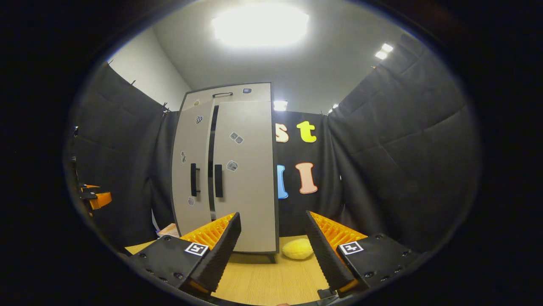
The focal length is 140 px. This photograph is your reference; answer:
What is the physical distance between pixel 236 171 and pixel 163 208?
0.47 metres

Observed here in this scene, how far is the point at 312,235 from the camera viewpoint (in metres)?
0.09

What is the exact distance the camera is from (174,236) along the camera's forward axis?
355mm

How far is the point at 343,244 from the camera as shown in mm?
59

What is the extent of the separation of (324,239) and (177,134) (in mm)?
453

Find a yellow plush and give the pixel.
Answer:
(298, 249)

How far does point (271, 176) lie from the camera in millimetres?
341

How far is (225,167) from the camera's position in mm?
334

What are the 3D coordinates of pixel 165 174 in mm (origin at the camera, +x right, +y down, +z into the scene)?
(-495, 93, 484)

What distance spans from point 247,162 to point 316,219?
268 millimetres

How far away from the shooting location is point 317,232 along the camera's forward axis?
0.273 feet

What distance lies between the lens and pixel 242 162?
34.3 cm

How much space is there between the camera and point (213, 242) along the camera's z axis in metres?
0.07

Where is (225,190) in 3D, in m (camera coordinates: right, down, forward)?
(-0.118, 0.098, 0.320)
